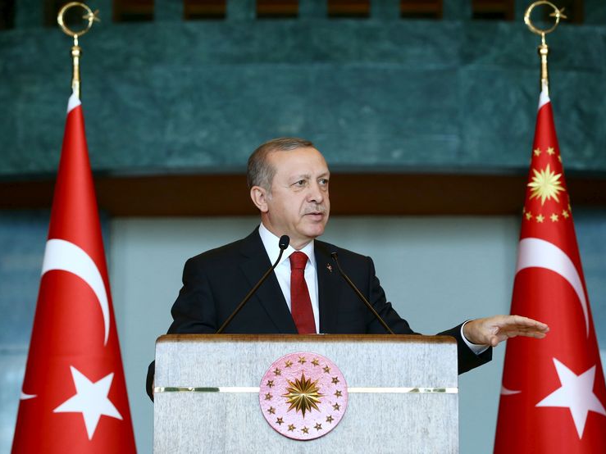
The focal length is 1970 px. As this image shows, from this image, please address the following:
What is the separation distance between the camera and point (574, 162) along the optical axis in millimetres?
10417

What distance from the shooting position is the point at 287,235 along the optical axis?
5269mm

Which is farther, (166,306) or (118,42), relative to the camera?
(166,306)

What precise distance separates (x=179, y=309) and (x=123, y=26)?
5.30 metres

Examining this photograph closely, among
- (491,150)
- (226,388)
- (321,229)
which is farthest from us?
(491,150)

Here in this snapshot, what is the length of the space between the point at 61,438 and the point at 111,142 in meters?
2.49

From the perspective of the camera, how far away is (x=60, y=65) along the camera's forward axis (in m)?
10.7

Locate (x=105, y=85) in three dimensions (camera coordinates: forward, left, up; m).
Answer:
(10.48, 1.05, 0.75)

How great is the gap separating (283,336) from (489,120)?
6.15 metres

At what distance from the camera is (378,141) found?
33.6ft

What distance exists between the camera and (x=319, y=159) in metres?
5.58

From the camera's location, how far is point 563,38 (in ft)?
34.7

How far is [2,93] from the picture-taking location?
10.8 meters

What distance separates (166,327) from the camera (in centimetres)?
1254

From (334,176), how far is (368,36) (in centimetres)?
82

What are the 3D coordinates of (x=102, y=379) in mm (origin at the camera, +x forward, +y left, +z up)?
(8467, 861, -658)

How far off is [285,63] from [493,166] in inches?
48.0

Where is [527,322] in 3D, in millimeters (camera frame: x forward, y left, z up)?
(4603, -525, -223)

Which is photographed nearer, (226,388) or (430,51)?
(226,388)

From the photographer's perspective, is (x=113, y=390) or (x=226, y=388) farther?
(x=113, y=390)

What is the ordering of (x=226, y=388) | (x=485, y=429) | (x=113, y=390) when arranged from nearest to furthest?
1. (x=226, y=388)
2. (x=113, y=390)
3. (x=485, y=429)

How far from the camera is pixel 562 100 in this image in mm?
10409

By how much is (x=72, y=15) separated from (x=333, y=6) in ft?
5.80
